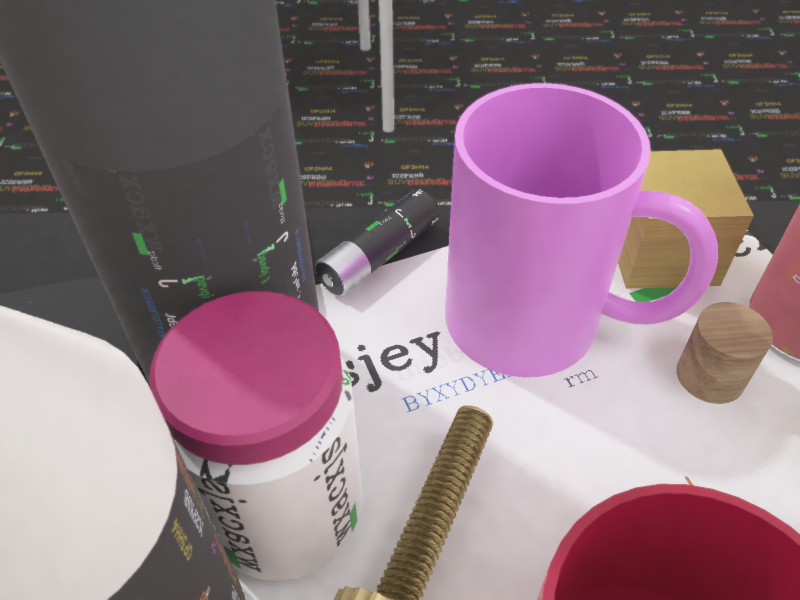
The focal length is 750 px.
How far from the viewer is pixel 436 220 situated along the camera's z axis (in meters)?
0.395

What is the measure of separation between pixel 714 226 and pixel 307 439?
22.3 centimetres

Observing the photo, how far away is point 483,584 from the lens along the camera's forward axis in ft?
0.916

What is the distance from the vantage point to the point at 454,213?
0.993 feet

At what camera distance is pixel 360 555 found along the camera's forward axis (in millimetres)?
287

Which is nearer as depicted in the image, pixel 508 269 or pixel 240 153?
pixel 240 153

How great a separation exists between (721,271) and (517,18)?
6.677 ft

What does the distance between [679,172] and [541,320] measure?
11.3 centimetres

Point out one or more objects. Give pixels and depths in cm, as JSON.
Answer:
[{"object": "battery", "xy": [376, 242], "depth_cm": 36.9}, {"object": "cylinder", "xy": [723, 352], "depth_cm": 30.6}]

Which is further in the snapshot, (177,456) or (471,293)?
(471,293)

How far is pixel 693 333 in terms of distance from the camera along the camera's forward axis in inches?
12.62

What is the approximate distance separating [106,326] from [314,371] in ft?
0.484

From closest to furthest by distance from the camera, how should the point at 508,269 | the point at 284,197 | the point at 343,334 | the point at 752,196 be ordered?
the point at 284,197 → the point at 508,269 → the point at 343,334 → the point at 752,196

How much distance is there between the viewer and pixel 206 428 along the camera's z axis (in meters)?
0.207

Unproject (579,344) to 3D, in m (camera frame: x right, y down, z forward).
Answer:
(0.079, 0.020, 0.332)

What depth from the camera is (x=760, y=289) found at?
34.6 centimetres

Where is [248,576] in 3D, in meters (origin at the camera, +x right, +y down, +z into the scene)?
(-0.057, 0.103, 0.282)

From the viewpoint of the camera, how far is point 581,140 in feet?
1.042
